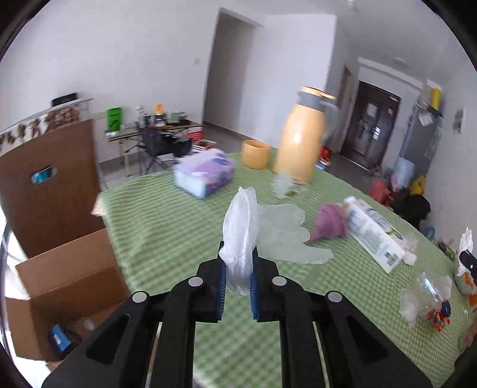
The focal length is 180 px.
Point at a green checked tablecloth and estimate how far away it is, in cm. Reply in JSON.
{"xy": [167, 227], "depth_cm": 33.4}
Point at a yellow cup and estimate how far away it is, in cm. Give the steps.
Location: (255, 154)
Endpoints: (241, 153), (269, 156)
Apparent size = sqrt((269 - 241)^2 + (156 - 153)^2) = 28 px
True size: about 9.7 cm
Distance from the camera = focal length * true size / apparent size = 180 * 9.7 / 28 = 62.4 cm
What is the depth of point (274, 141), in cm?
309.9
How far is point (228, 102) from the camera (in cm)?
353.3
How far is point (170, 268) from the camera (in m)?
0.26
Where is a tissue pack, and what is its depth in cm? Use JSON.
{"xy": [204, 173], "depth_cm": 41.6}
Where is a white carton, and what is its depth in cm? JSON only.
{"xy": [375, 238], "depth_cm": 32.4}
